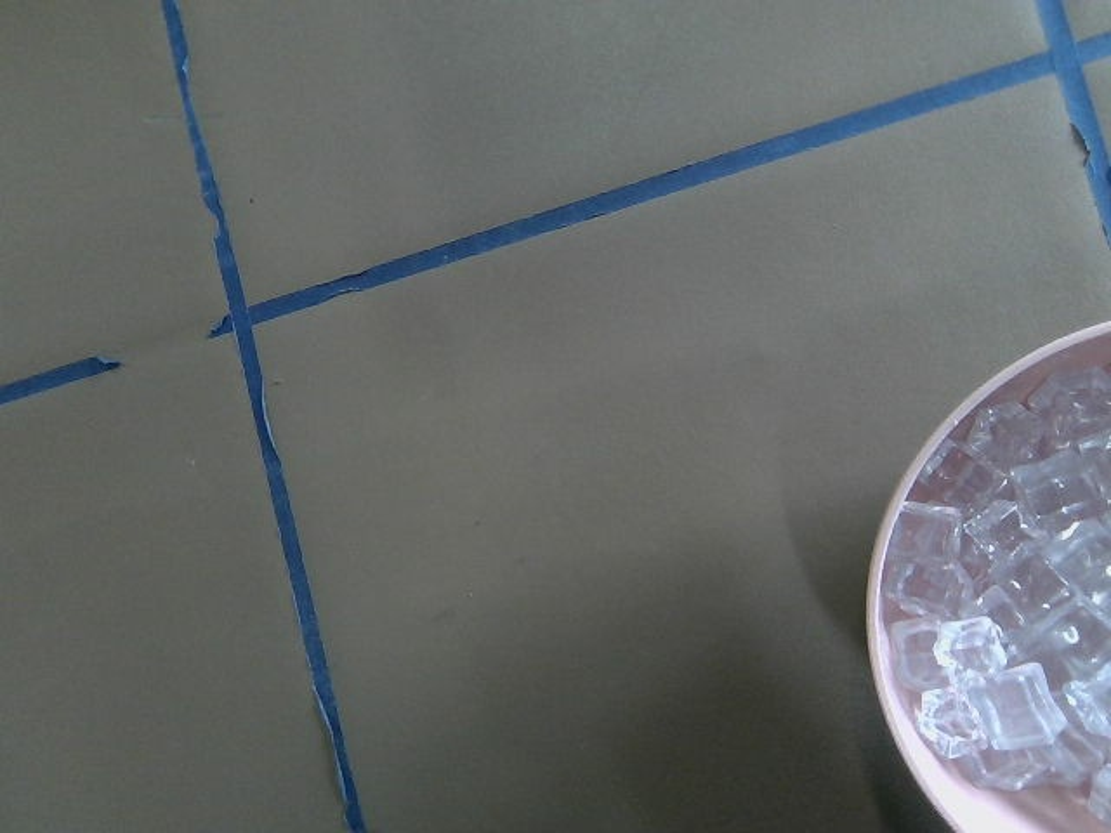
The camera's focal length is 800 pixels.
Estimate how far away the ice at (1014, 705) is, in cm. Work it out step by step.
True size: about 2.8 cm
Opposite edges: (998, 671), (1033, 745)
Apparent size = sqrt((1033 - 998)^2 + (745 - 671)^2) = 82 px
Depth = focal length * true size / apparent size = 800 * 2.8 / 82 = 27.3 cm
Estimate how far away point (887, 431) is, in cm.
35.7
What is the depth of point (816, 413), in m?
0.363
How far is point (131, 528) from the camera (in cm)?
42.7
